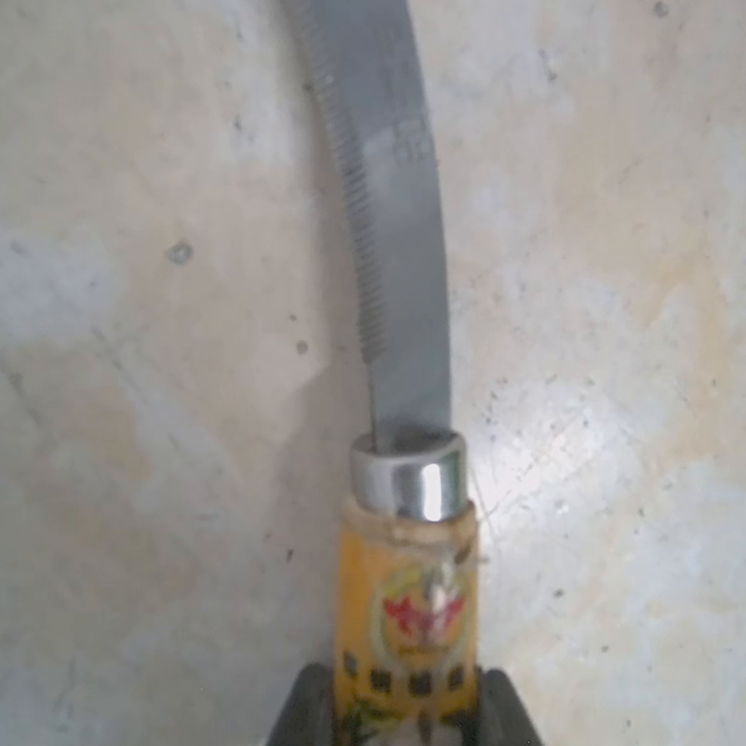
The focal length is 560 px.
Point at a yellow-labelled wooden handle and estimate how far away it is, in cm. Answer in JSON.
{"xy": [420, 696], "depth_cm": 7.0}
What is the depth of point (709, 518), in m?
0.105
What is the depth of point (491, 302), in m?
0.087
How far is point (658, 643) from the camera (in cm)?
10.8
